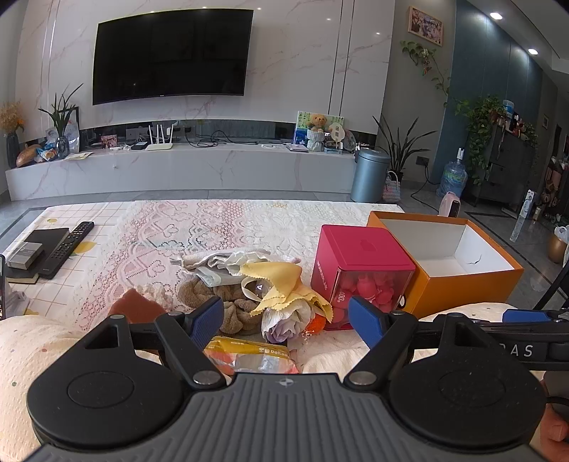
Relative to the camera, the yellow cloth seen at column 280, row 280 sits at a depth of 0.327m.
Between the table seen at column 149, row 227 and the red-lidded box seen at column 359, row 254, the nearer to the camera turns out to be the red-lidded box.
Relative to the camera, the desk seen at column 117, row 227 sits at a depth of 0.553m.
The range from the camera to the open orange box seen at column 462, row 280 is 0.336m.
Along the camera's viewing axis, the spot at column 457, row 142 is 2.223m out.
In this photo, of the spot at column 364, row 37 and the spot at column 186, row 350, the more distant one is the spot at column 364, row 37.
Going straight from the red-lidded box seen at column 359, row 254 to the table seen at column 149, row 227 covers 0.478m.
